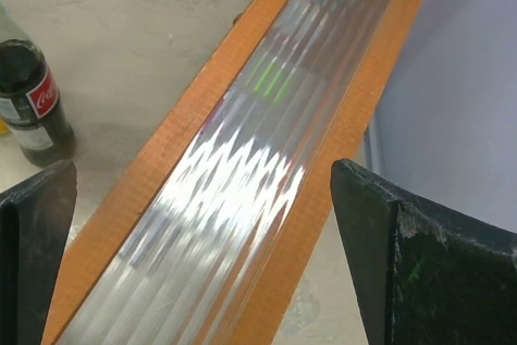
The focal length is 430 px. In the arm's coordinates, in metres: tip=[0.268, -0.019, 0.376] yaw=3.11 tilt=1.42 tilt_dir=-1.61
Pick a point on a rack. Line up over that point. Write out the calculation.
Rack: pixel (216, 84)
Where the gripper would land: (190, 238)
Offset right in the image ≈ 0.013 m
Offset up in the image ≈ 0.091 m
Image right, in the arm's axes = (cos(yaw), sin(yaw)) = (cos(3.11), sin(3.11)) = (-1.000, 0.032)
Image up, in the arm's axes = (-sin(yaw), cos(yaw)) = (-0.032, -1.000)
Move = offset right × image right + offset up × image up = 0.013 × (-1.000, 0.032) + 0.091 × (-0.032, -1.000) = (-0.016, -0.091) m
New position = tip + move = (0.268, -0.019) + (-0.016, -0.091) = (0.252, -0.110) m
Length of the move = √((-0.016)² + (-0.091)²) = 0.092 m
Lined up before moving (within 0.02 m)? 0.092 ≥ 0.02, so no
